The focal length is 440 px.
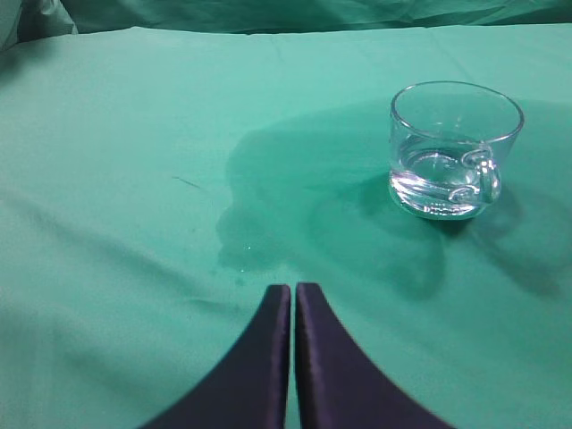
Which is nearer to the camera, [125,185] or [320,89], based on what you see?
[125,185]

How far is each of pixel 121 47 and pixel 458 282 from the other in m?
0.521

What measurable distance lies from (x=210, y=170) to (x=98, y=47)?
330mm

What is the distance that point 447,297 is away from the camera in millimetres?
270

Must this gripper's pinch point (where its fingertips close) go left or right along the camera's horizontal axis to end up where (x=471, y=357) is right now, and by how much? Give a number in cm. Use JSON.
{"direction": "right", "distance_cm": 9.7}

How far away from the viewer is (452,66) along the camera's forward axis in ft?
1.697

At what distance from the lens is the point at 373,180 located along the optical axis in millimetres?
366

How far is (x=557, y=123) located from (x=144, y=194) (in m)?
0.377

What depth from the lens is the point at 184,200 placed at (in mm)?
354

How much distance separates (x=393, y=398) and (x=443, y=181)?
0.255m

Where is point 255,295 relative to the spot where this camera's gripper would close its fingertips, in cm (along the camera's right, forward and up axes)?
(-2.2, 15.9, -2.5)

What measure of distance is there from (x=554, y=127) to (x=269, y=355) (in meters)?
0.422

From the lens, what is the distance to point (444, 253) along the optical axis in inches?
11.74

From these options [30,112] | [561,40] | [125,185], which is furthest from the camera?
[561,40]

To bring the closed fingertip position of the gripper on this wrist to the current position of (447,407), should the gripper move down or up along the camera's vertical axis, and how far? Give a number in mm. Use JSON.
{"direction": "down", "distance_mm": 67}

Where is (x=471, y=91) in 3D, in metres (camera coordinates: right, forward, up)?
(0.138, 0.330, 0.081)

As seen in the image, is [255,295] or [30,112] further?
[30,112]

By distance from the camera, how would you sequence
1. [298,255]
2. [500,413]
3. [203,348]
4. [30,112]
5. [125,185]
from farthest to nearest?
[30,112]
[125,185]
[298,255]
[203,348]
[500,413]

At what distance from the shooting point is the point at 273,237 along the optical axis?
0.319 m

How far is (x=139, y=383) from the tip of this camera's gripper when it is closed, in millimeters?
156

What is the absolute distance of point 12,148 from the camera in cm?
42.0

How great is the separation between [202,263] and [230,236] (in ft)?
0.100

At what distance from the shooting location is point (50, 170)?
0.391m

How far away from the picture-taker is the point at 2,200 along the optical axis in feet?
1.182

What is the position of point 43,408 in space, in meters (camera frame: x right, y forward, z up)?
(-0.126, 0.230, -0.109)

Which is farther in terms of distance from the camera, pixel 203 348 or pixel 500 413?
pixel 203 348

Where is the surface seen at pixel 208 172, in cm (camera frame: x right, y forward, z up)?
(-6.7, 38.1, 2.3)
